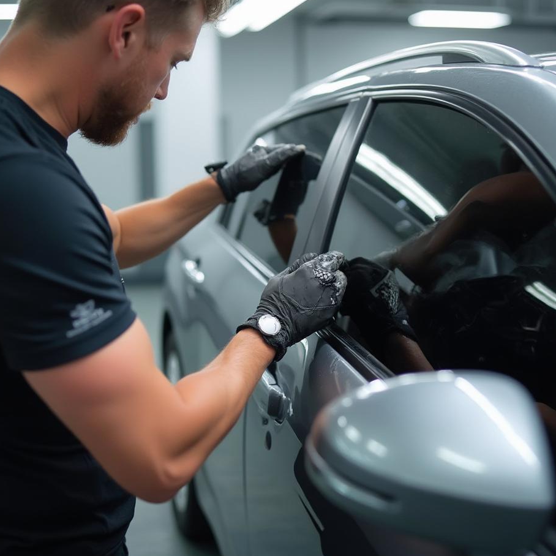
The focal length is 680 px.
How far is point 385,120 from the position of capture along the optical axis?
149 centimetres

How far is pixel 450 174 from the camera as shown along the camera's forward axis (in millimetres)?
1219

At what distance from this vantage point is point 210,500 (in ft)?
6.57

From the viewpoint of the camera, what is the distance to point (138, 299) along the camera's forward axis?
22.2 feet

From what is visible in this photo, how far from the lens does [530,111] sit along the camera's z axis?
99 cm

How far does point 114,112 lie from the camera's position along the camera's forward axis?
112 centimetres

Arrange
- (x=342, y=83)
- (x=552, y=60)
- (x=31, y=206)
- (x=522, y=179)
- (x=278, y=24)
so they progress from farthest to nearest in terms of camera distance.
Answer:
(x=278, y=24), (x=342, y=83), (x=552, y=60), (x=522, y=179), (x=31, y=206)

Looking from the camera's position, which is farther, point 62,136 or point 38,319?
point 62,136

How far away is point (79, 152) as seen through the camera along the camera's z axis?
7589mm

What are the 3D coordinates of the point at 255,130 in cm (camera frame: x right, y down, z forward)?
(-9, -57, 263)

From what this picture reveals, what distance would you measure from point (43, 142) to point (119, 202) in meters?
6.96

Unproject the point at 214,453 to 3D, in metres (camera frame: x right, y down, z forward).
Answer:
(-0.18, 0.49, 1.89)

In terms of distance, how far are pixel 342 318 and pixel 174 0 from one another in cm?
69

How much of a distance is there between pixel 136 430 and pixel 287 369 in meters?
0.53

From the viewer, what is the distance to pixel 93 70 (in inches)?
40.6

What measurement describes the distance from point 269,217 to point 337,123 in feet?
1.22

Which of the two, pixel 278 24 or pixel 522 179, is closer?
pixel 522 179

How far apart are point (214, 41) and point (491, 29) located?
284 inches

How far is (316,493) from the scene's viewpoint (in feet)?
3.60

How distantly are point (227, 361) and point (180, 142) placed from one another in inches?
230

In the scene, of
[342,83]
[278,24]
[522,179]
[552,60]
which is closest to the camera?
[522,179]

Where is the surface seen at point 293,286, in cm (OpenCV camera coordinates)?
(3, 2, 130)

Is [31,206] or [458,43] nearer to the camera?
[31,206]
